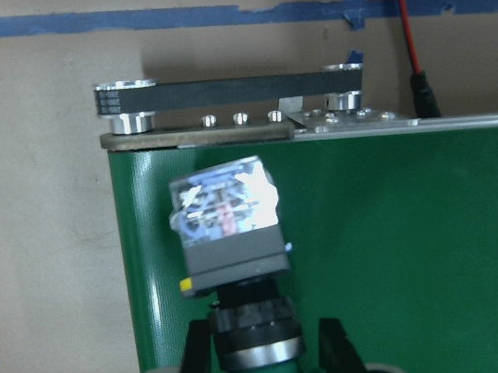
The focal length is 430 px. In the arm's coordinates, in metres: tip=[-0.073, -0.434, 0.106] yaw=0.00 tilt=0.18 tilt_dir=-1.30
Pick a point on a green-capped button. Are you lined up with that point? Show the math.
Green-capped button: pixel (237, 273)
Where the gripper would land: (262, 344)
Offset right in the picture ≈ -0.009 m
Offset up in the picture ≈ 0.032 m
Picture right, in the arm's axes = (cos(yaw), sin(yaw)) = (cos(0.00), sin(0.00)) = (1.000, 0.000)
Picture up, in the arm's axes = (-sin(yaw), cos(yaw)) = (0.000, 1.000)
Move = offset right × picture right + offset up × picture up = -0.009 × (1.000, 0.000) + 0.032 × (0.000, 1.000) = (-0.009, 0.032) m
Target = tip + move = (-0.073, -0.434) + (-0.009, 0.032) = (-0.082, -0.402) m
Length of the move = √((-0.009)² + 0.032²) = 0.033 m
Lined up (within 0.02 m)? 0.033 ≥ 0.02, so no
